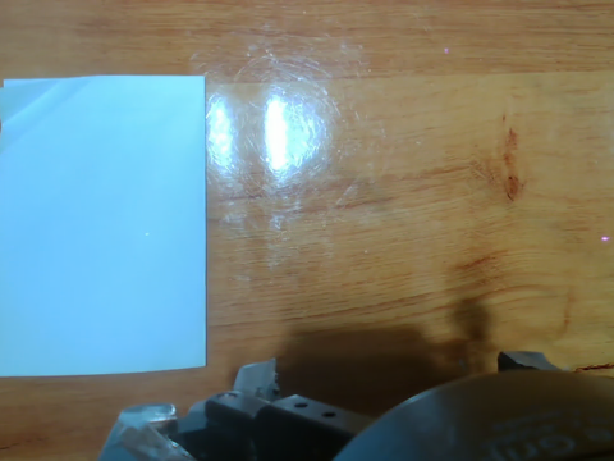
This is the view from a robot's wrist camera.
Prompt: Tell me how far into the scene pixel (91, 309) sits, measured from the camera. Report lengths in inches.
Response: 16.3 inches

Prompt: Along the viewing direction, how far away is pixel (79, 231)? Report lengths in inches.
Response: 16.4 inches

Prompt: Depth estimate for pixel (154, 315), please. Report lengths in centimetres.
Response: 41.7 centimetres

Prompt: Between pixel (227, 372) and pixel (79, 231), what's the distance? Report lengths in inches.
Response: 5.9 inches

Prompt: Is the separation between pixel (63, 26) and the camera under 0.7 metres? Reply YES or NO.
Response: YES

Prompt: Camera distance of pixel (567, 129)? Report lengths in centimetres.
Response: 43.3 centimetres

